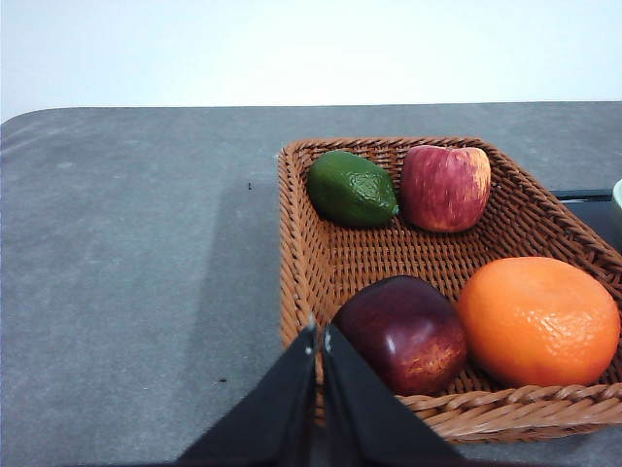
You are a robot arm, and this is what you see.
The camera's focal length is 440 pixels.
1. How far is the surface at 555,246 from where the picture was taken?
11.7 inches
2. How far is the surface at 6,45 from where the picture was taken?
24.8 inches
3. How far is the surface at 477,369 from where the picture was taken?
9.8 inches
